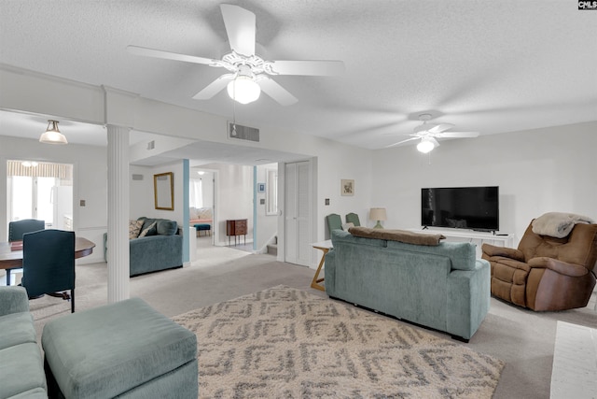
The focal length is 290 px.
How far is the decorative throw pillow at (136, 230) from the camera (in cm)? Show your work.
Edges: (136, 219), (136, 238)
True size ≈ 36.3 cm
Size in the image = 238 − 219 = 19 px
Depth = focal length × true size / size in the image = 290 × 36.3 / 19 = 554.1 cm
